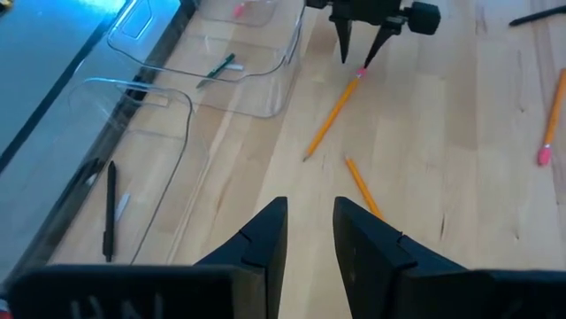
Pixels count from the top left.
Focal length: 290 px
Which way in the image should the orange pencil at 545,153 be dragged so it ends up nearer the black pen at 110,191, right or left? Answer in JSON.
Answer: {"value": "left"}
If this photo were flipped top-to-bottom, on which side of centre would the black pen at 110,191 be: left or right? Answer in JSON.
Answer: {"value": "left"}
